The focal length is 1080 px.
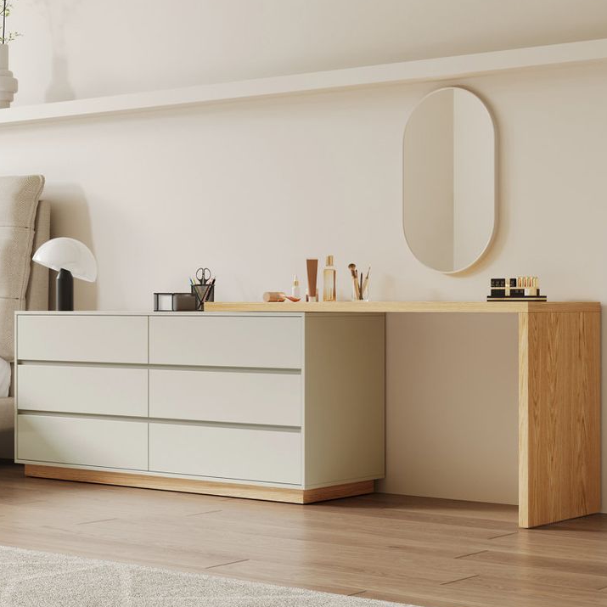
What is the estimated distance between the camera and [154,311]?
14.0 feet

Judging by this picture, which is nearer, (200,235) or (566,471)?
(566,471)

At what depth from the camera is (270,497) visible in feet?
13.1

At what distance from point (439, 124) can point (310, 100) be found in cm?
61

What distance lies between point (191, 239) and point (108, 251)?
0.49 metres

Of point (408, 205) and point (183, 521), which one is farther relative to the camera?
point (408, 205)

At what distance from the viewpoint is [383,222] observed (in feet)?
14.1

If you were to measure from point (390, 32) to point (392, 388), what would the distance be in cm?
142

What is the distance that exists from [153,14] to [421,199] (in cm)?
166

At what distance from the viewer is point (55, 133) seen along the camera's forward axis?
17.1ft

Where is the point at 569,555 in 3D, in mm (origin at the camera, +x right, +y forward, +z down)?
(764, 3099, 725)

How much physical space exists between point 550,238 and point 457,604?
1.76m

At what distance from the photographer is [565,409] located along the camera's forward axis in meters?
3.64

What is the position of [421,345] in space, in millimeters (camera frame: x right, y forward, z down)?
(461, 4211, 166)

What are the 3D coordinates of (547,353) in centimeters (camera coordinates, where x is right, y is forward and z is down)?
(80, 355, 17)

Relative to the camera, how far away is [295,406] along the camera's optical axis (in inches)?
154

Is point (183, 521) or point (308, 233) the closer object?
point (183, 521)

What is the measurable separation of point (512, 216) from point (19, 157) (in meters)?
2.61

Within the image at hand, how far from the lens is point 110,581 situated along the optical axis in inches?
105

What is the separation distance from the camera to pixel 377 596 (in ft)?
8.53

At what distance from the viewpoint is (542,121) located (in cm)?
396
